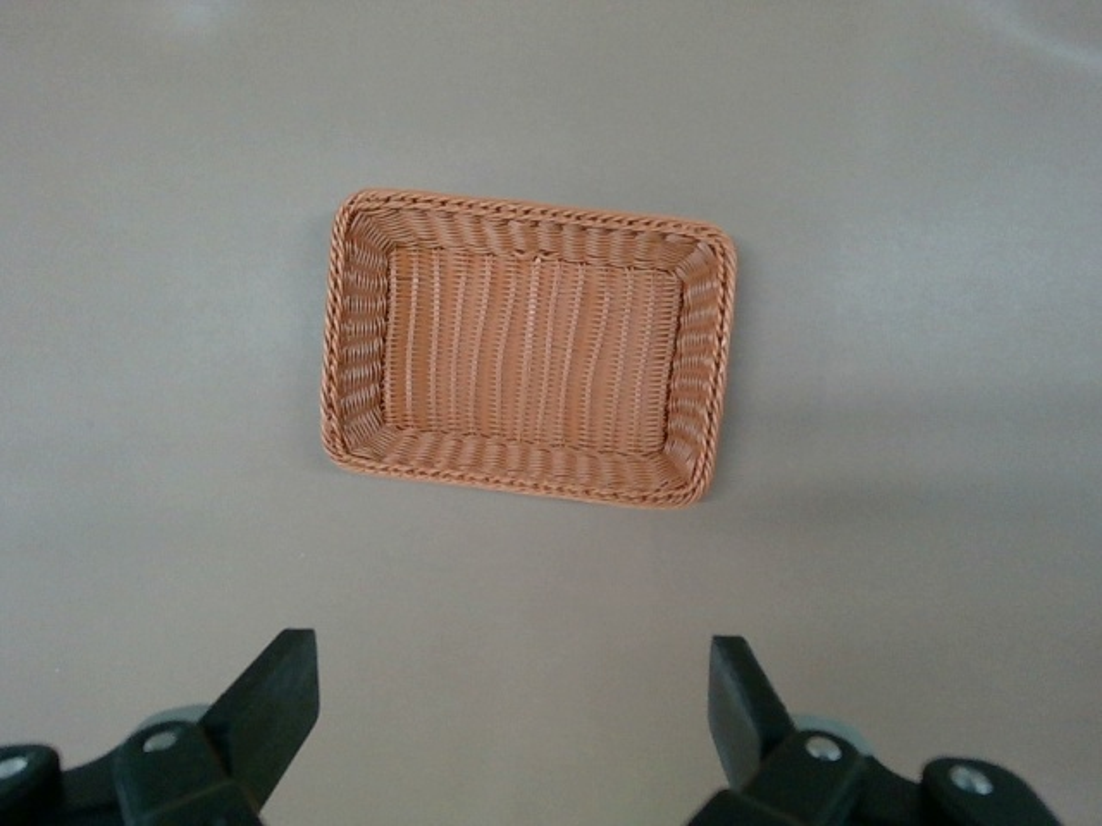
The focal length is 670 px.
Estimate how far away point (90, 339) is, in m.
0.643
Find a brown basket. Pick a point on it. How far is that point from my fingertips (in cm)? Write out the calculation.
Where the fingertips would meet: pixel (514, 672), depth ≈ 16.4 cm
Brown basket: pixel (529, 348), depth ≈ 62.4 cm
Forward = object depth - fingertip depth = 62.4 - 16.4 = 46.0 cm
Right of the fingertips ≈ -1.5 cm
Down from the fingertips ≈ -12.9 cm
Total distance = √(forward² + right² + down²) = √(46.0² + (-1.5)² + (-12.9)²) = 47.8 cm
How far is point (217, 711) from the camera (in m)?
0.116
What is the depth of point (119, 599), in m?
0.671
